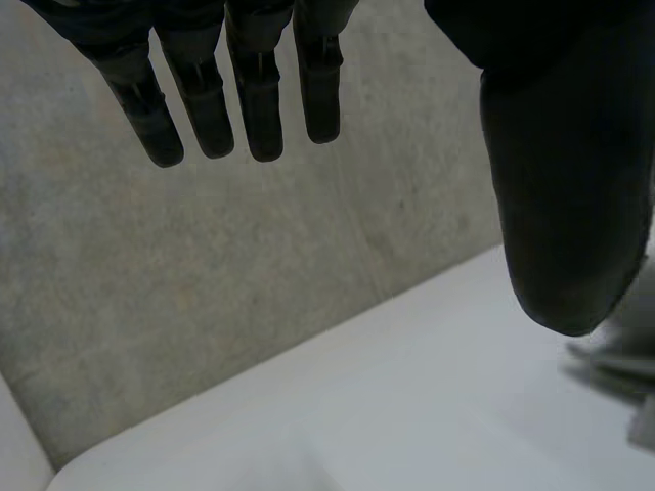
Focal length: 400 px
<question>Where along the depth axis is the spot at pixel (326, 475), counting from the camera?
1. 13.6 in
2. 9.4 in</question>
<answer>1</answer>
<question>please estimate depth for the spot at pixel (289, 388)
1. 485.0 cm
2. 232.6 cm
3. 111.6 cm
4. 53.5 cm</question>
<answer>4</answer>
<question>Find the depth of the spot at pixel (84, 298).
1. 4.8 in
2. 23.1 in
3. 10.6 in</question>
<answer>2</answer>
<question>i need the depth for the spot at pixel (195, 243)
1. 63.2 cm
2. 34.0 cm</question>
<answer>1</answer>
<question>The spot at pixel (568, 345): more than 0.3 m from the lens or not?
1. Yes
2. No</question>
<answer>1</answer>
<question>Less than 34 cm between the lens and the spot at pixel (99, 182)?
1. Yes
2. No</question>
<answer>2</answer>
